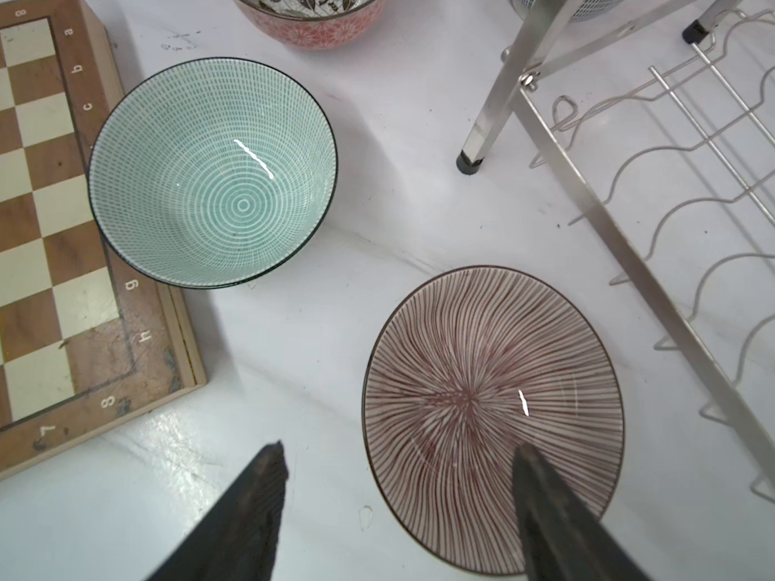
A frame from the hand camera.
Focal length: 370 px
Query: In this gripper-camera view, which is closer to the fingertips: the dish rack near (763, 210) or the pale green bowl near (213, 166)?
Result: the pale green bowl
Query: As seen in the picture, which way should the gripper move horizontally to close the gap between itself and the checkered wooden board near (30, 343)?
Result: left
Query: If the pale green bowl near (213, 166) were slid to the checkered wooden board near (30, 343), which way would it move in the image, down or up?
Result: down
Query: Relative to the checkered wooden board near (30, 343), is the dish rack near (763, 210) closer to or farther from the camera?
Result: farther
